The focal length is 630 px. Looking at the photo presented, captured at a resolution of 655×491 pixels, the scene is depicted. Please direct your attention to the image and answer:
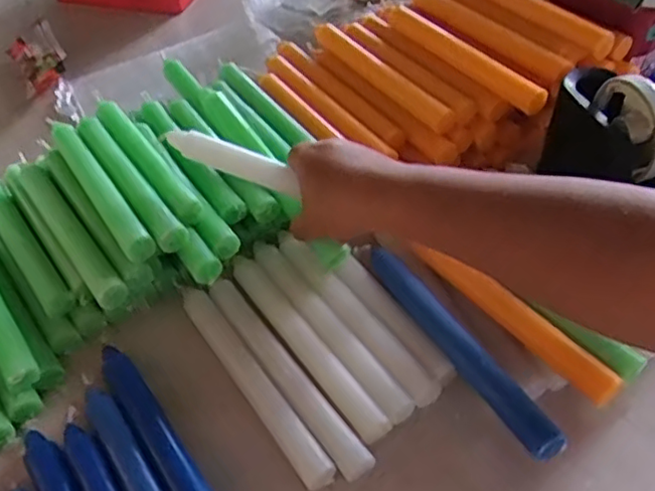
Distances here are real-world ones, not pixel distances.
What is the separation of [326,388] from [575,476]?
0.17 metres

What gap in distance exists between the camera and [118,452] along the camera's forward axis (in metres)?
0.42

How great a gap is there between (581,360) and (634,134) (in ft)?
0.59

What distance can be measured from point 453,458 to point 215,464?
0.531 ft

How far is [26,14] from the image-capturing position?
91.1cm

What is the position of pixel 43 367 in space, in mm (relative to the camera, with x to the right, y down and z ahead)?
(-207, 89, 457)

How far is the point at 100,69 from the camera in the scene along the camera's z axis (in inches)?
30.83

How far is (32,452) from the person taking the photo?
0.43m

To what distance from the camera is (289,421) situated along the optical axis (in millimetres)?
430

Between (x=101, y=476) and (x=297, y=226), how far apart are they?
21.4cm

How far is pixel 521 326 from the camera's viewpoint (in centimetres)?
43.9

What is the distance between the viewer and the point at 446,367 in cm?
44.2

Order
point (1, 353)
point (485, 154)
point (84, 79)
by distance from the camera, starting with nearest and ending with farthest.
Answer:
point (1, 353) < point (485, 154) < point (84, 79)

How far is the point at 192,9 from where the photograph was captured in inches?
34.78

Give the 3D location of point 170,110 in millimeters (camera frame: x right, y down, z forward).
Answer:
(-157, -135, 627)

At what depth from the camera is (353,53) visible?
2.056 feet

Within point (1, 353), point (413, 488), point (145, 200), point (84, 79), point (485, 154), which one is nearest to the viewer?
point (413, 488)

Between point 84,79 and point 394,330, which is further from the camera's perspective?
point 84,79

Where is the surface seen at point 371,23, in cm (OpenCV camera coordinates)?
(4.6, -23.2, 65.5)

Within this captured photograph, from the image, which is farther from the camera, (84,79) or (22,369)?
(84,79)

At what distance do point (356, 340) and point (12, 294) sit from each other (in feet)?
0.94

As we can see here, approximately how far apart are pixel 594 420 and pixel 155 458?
295 mm

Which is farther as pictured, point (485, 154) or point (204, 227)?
point (485, 154)
